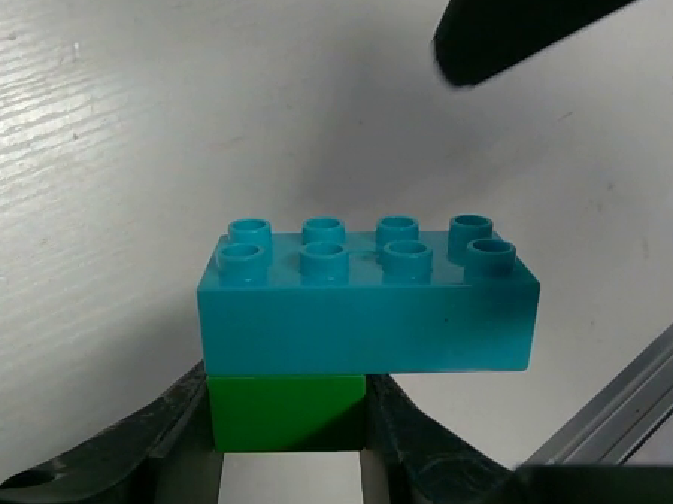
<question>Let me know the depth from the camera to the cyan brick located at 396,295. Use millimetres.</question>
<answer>~108 mm</answer>
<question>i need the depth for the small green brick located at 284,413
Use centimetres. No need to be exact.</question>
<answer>~12 cm</answer>
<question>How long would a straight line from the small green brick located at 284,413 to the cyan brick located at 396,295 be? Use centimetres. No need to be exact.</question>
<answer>~3 cm</answer>
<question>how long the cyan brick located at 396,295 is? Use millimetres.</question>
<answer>~63 mm</answer>
